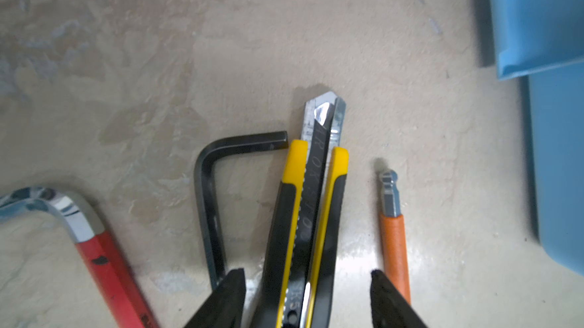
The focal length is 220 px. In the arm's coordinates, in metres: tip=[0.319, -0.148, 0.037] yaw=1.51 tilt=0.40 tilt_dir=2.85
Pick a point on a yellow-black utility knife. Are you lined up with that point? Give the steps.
Yellow-black utility knife: pixel (310, 205)
Going straight down, the gripper lands at: (301, 268)
Gap right in the picture ≈ 0.004 m
Gap up in the picture ≈ 0.029 m
Picture right, in the arm's axes = (cos(yaw), sin(yaw)) = (cos(1.51), sin(1.51)) = (0.061, 0.998)
Picture up, in the arm's axes = (-sin(yaw), cos(yaw)) = (-0.998, 0.061)
Move = gap right × picture right + gap up × picture up = 0.004 × (0.061, 0.998) + 0.029 × (-0.998, 0.061) = (-0.029, 0.006) m
Target = tip + move = (0.319, -0.148) + (-0.029, 0.006) = (0.290, -0.142) m
Length of the move = √((-0.029)² + 0.006²) = 0.030 m
Lined up (within 0.02 m)? 0.030 ≥ 0.02, so no
